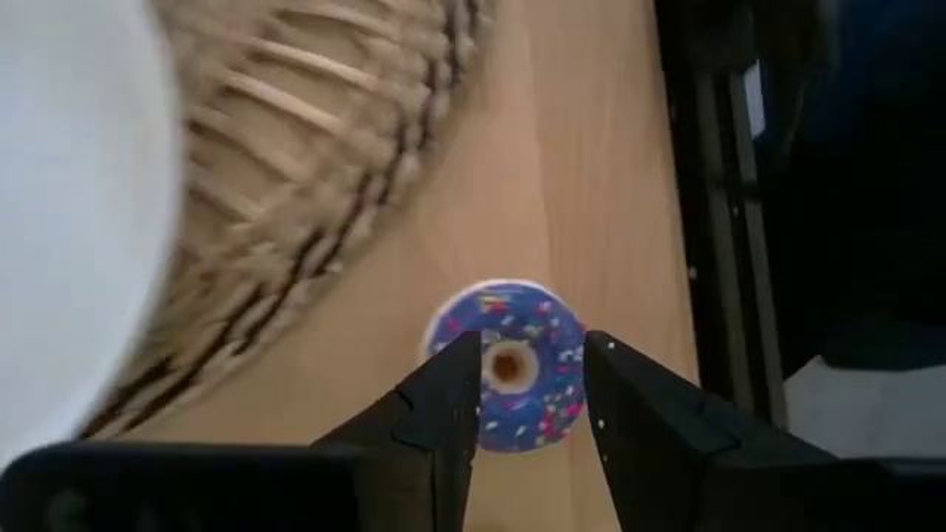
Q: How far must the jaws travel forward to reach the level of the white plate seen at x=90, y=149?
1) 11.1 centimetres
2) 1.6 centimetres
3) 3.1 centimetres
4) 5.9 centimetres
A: 3) 3.1 centimetres
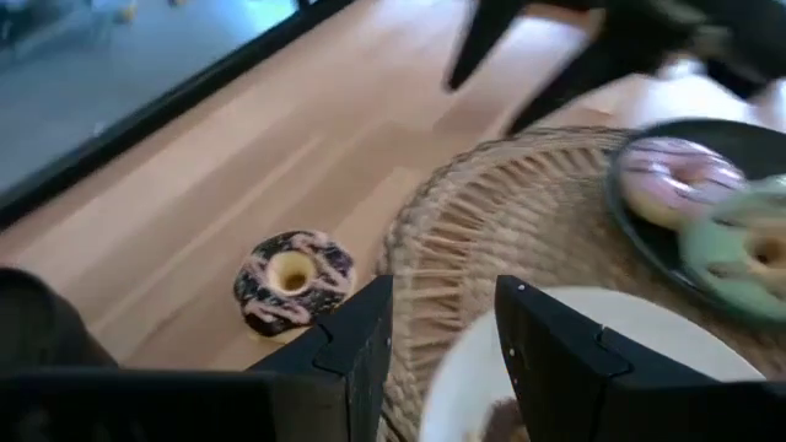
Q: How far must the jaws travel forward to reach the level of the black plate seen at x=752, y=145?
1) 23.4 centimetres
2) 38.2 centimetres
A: 1) 23.4 centimetres
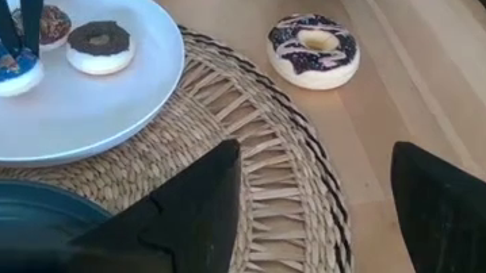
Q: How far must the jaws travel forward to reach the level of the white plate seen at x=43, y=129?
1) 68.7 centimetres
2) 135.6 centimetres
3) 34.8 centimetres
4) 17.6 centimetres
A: 4) 17.6 centimetres
